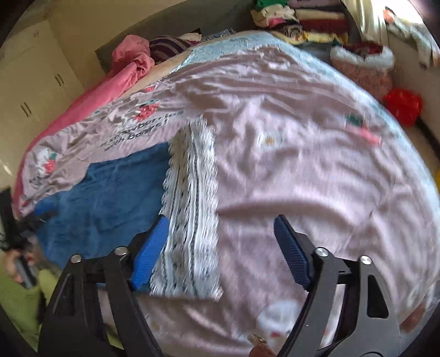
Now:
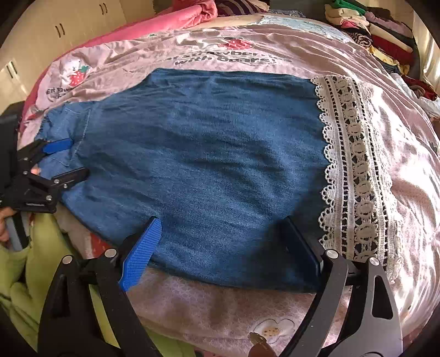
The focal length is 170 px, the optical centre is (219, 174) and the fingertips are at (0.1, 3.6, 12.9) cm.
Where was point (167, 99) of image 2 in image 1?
[94, 192]
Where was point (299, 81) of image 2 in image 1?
[160, 147]
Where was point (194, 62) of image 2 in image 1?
[113, 147]
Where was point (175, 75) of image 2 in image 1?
[99, 167]
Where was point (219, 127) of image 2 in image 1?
[113, 209]
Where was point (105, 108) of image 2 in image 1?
[68, 200]
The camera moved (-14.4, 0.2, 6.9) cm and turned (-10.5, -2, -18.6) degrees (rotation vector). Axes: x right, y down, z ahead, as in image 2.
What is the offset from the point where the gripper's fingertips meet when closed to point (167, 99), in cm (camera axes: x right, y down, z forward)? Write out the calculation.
In image 1: (94, 192)
Lens distortion: too large to triangulate
Depth: about 17.0 cm
Right of the camera: about -5.9 cm
Down from the camera: about -8.5 cm
Offset = (right, down, depth) - fingertips = (-5.9, -8.5, 17.0) - (0.1, 3.6, 12.9) = (-6.0, -12.1, 4.1) cm
Would the fingertips close on that exact spot? no
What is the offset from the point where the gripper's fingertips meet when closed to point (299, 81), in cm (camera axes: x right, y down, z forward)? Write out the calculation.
In image 1: (160, 147)
Lens distortion: too large to triangulate
Depth: about 15.0 cm
Right of the camera: about 8.8 cm
Down from the camera: about -10.3 cm
Offset = (right, down, depth) - fingertips = (8.8, -10.3, 15.0) - (0.1, 3.6, 12.9) = (8.7, -13.9, 2.1) cm
Would the fingertips close on that exact spot? no
